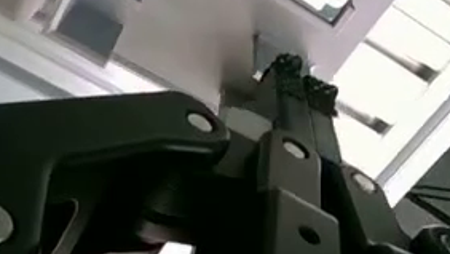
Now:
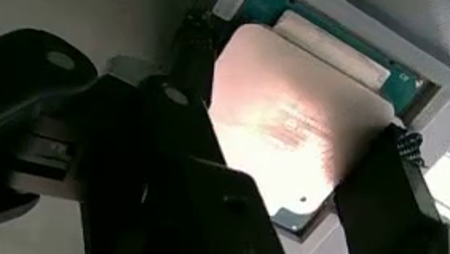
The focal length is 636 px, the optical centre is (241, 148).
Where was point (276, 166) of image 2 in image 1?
out of view
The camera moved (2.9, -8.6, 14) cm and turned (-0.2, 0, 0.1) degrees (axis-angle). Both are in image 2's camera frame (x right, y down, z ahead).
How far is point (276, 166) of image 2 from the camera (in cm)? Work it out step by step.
In image 1: out of view, so can't triangulate
Depth ≈ 15.2 cm
